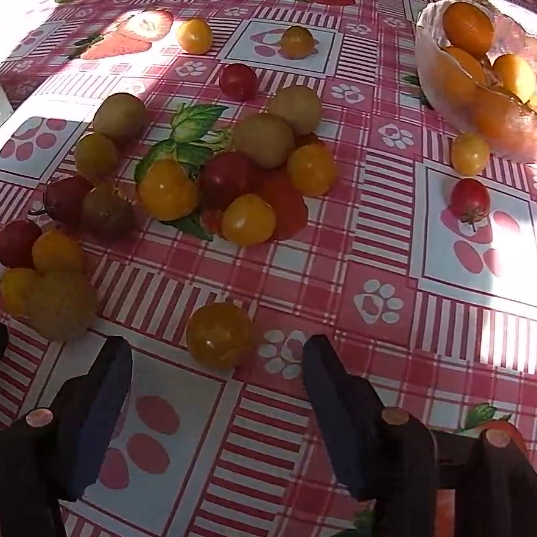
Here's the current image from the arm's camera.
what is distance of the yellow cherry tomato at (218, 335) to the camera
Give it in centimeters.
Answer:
11.4cm
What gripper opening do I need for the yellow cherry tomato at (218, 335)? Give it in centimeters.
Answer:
2.3cm
